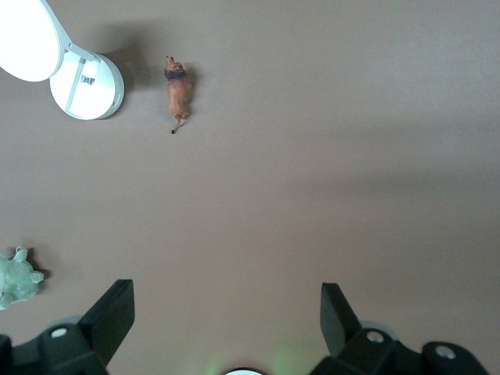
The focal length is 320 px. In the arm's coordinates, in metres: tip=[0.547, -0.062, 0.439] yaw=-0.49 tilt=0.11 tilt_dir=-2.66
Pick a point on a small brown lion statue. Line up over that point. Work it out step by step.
Small brown lion statue: at (178, 87)
Going straight down, the gripper lands at: (256, 172)
Gap right in the picture ≈ -0.125 m
Gap up in the picture ≈ 0.151 m
Picture right, in the arm's axes = (cos(yaw), sin(yaw)) = (cos(-0.49), sin(-0.49)) = (0.882, -0.471)
Picture up, in the arm's axes = (-sin(yaw), cos(yaw)) = (0.471, 0.882)
Move = gap right * picture right + gap up * picture up = -0.125 * (0.882, -0.471) + 0.151 * (0.471, 0.882) = (-0.039, 0.192) m
Goal = tip + move = (0.547, -0.062) + (-0.039, 0.192) = (0.508, 0.130) m
Length of the move = sqrt((-0.039)^2 + 0.192^2) = 0.196 m
Already lined up (within 0.02 m)? 0.196 >= 0.02, so no
